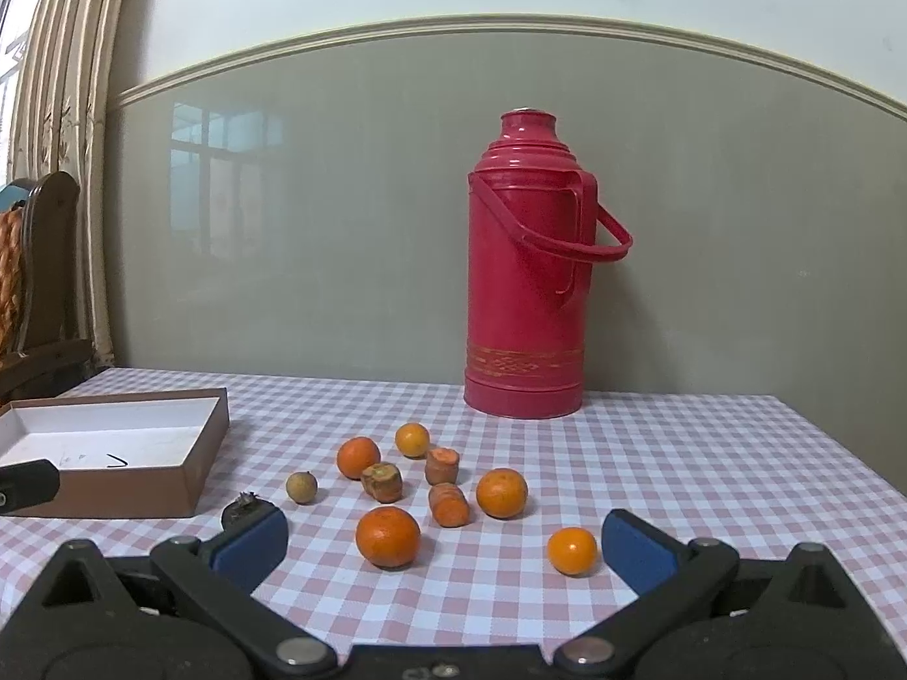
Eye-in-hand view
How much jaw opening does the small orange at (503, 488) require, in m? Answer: That'd be about 0.04 meters.
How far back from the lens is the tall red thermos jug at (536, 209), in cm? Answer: About 50 centimeters.
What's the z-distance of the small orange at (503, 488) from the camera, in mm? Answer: It's about 357 millimeters away.
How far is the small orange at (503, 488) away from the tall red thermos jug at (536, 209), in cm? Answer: Close to 32 centimeters.
